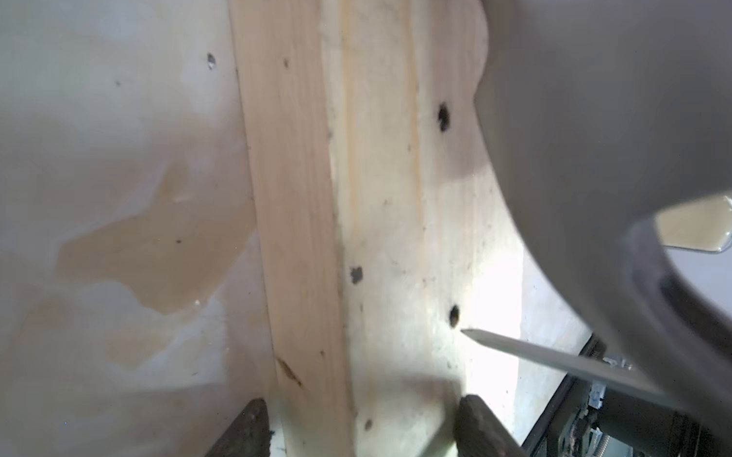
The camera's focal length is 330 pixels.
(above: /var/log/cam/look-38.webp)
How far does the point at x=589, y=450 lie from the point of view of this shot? about 32.8 cm
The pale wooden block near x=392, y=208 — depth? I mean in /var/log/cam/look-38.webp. about 6.8 cm
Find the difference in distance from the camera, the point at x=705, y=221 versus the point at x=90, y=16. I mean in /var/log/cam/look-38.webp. about 10.3 cm
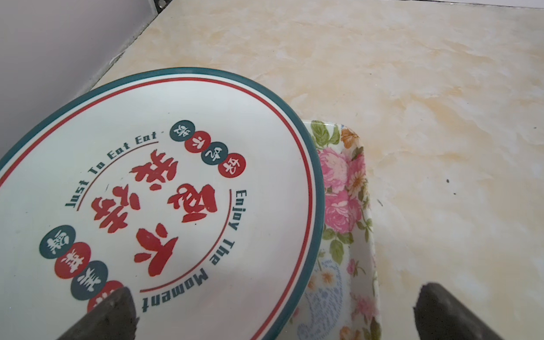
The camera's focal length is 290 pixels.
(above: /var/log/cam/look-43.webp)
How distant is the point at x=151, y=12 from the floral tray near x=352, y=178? about 38.9 cm
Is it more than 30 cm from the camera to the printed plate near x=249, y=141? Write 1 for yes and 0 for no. 0
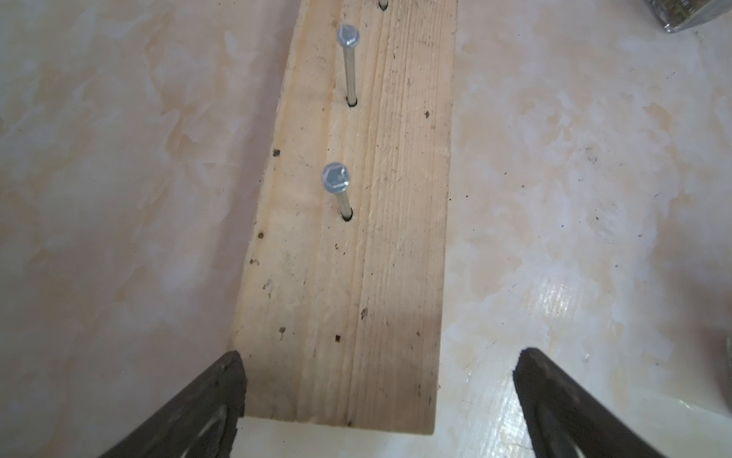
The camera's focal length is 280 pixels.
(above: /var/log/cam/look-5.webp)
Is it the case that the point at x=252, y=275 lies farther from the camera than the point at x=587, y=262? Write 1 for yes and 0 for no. 0
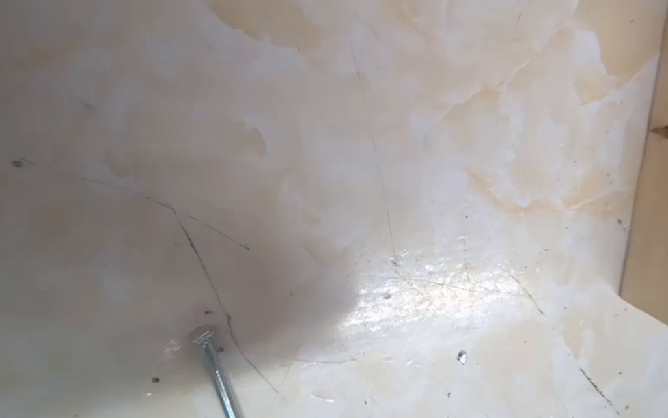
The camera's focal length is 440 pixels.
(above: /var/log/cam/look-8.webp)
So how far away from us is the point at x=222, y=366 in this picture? about 12.8 cm
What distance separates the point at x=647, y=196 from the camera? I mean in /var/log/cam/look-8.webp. about 13.5 cm
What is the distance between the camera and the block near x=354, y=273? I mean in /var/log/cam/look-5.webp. about 11.6 cm
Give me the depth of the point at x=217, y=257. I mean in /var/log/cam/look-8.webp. about 12.1 cm
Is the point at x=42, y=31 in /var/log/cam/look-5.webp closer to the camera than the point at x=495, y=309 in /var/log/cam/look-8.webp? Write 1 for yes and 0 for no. 0
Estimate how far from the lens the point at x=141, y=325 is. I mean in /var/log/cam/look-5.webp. about 14.6 cm
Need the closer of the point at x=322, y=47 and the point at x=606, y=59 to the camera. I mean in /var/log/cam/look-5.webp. the point at x=322, y=47
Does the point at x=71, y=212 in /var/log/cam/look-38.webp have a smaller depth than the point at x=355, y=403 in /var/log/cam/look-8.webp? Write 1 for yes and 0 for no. 1
